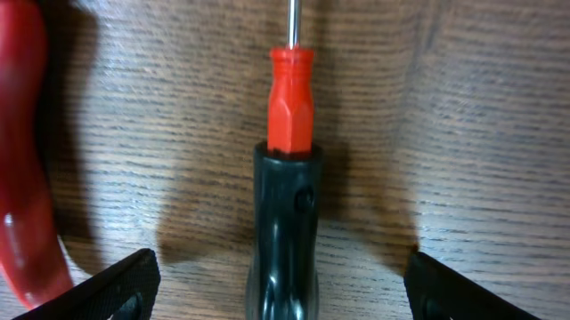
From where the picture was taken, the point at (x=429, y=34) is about 7.2cm away.
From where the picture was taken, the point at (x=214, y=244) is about 9.8cm away.
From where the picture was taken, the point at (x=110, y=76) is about 7.8cm away.
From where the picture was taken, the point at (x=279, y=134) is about 6.8cm away.
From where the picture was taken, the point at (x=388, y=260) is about 9.7cm away.
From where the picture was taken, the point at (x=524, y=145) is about 8.1cm away.
